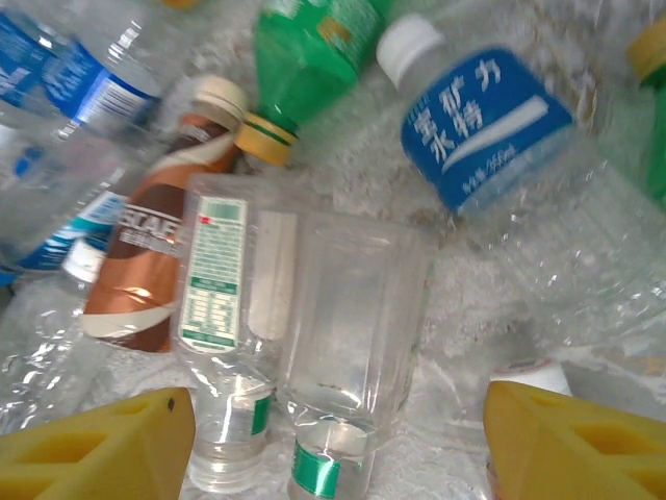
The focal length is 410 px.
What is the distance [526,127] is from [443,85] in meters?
0.036

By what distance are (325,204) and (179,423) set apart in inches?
6.81

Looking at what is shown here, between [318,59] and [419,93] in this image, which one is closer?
[419,93]

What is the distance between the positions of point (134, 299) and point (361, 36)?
0.586 ft

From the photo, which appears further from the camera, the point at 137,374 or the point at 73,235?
the point at 137,374

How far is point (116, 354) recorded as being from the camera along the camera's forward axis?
289mm

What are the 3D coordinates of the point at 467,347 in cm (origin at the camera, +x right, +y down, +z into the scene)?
(7.0, 5.1, 21.2)

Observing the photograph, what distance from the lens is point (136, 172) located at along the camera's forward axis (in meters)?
0.243

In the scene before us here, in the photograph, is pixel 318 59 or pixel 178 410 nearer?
pixel 178 410

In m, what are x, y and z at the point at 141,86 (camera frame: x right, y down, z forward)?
(-0.124, -0.105, 0.259)

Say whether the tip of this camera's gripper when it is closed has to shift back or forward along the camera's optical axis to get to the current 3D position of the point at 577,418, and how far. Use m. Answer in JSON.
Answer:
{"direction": "back", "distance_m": 0.022}

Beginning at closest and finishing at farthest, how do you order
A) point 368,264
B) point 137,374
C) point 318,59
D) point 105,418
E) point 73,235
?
point 105,418 → point 368,264 → point 318,59 → point 73,235 → point 137,374

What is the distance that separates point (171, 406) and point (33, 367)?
30.5 cm

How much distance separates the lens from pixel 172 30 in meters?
0.276

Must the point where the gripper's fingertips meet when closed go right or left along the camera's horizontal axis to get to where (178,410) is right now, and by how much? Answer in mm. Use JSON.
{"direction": "left", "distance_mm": 34}

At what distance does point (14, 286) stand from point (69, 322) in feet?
0.239

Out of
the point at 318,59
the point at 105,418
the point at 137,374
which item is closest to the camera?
the point at 105,418

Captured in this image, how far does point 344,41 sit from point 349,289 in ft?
0.396

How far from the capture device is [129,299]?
213 millimetres

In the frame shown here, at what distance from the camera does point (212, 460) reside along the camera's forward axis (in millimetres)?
209

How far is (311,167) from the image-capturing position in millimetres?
249

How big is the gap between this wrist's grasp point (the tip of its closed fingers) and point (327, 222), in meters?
0.097

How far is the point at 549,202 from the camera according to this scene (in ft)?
0.526

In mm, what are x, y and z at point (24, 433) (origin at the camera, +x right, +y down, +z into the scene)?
(-54, 32, 70)

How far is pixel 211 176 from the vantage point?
201mm

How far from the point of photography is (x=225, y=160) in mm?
246

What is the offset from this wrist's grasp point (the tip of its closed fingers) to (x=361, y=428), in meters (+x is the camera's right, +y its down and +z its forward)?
(0.011, 0.044, 0.086)
